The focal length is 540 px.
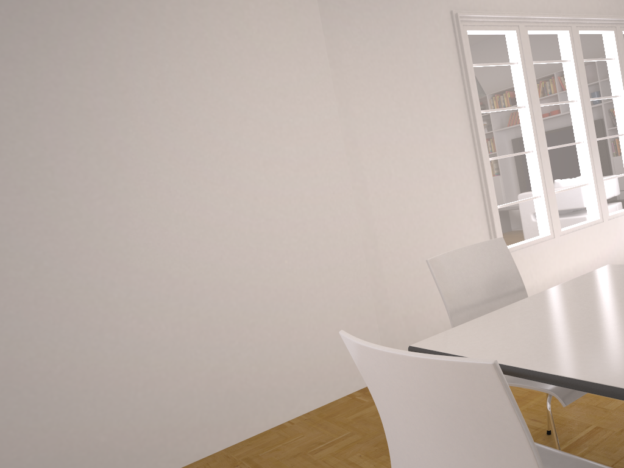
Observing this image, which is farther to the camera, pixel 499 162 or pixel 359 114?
pixel 499 162

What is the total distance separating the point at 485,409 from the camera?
3.26 feet

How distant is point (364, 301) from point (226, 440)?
1.19 meters

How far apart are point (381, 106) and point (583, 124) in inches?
98.8

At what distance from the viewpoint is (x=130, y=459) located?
2.70 metres

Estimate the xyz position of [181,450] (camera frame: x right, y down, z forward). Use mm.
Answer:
(-683, 1197, 2837)

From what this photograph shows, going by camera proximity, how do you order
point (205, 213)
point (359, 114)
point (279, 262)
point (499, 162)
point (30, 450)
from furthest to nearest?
point (499, 162)
point (359, 114)
point (279, 262)
point (205, 213)
point (30, 450)

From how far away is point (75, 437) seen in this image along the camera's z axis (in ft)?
8.46

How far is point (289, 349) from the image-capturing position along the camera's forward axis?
321 cm

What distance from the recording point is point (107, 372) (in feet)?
8.76

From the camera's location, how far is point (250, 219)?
10.2 ft

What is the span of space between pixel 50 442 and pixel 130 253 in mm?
943

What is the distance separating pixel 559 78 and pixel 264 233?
358cm

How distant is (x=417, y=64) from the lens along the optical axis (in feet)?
13.5

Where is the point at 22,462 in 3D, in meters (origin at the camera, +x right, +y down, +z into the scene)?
(-1.32, 1.09, 2.46)

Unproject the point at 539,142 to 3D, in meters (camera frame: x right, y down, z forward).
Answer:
(2.04, -0.72, 4.85)

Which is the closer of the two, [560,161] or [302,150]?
[302,150]

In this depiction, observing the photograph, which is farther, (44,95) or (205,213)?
(205,213)

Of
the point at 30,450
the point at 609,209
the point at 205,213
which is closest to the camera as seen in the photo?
the point at 30,450

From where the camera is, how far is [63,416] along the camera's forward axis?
8.39 feet

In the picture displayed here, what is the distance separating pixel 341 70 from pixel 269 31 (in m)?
0.68

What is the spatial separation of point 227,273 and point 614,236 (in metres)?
4.21

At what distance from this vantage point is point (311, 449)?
2759 mm
